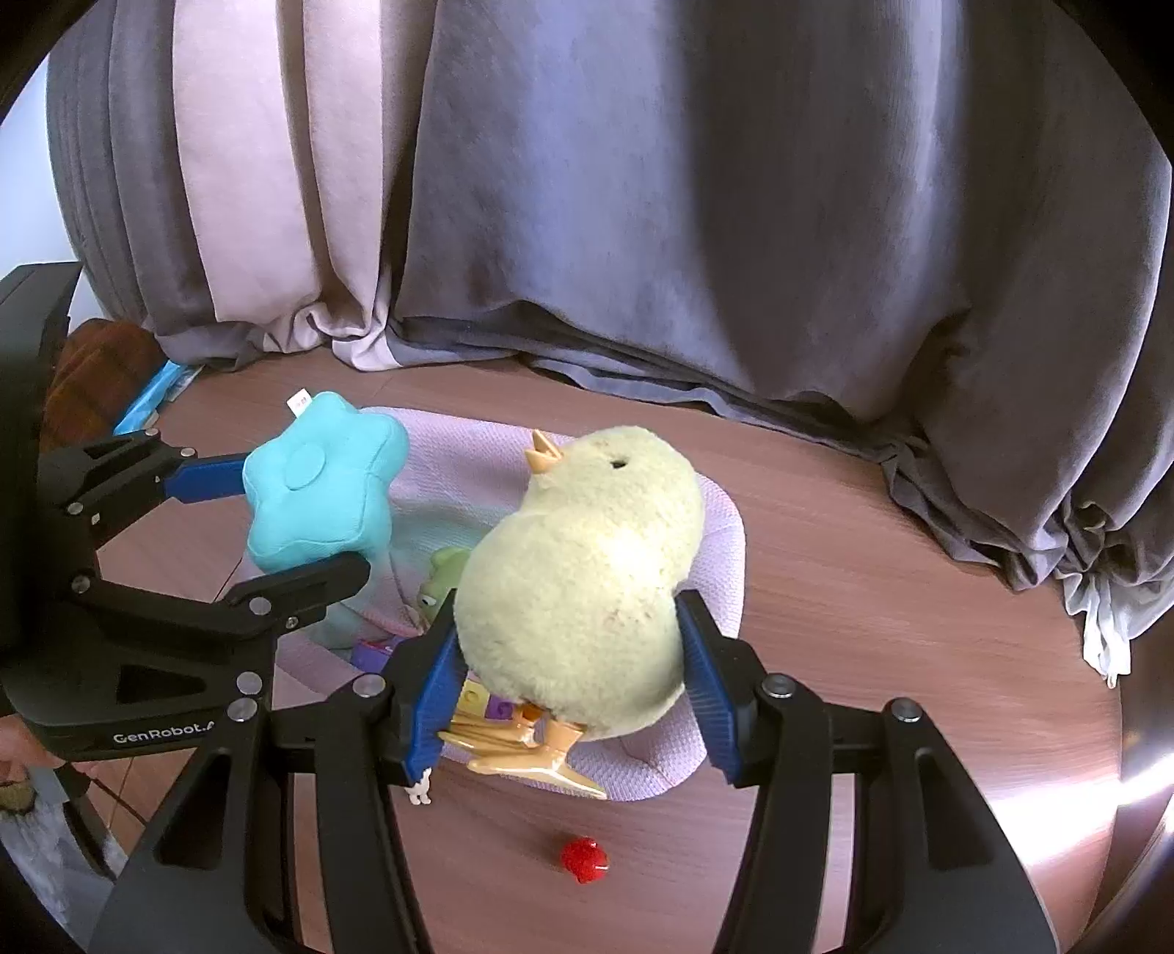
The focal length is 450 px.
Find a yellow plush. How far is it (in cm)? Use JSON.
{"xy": [564, 610], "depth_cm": 8.3}
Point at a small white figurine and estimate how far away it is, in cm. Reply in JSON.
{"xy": [422, 796], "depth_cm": 19.6}
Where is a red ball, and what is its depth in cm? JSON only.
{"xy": [585, 859], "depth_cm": 16.1}
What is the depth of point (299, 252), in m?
0.348
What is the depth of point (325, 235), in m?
0.350
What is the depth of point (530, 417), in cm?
40.7
